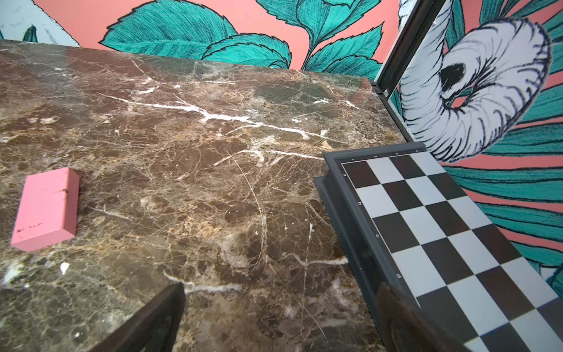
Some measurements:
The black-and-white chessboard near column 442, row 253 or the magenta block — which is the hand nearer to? The black-and-white chessboard.
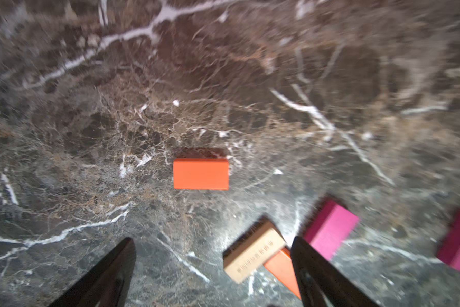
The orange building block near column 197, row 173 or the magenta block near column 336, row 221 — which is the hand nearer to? The orange building block.
